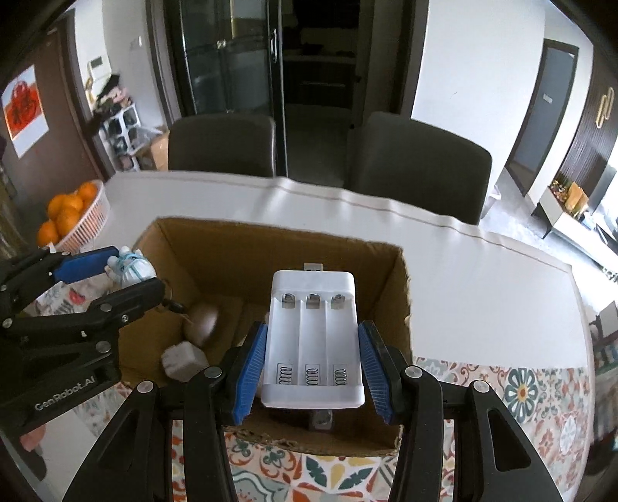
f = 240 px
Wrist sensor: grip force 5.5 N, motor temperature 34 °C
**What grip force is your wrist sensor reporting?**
5.5 N

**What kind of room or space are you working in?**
A home dining area

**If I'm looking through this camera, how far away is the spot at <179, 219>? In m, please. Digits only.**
0.196

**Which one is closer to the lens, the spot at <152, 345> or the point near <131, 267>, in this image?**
point near <131, 267>

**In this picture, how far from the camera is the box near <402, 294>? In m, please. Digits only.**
0.160

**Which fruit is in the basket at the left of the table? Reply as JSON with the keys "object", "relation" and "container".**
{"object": "oranges", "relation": "in", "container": "basket"}

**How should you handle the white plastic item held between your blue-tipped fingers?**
Grip its sides firmly but gently

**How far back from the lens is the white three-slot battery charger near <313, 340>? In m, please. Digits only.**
0.117

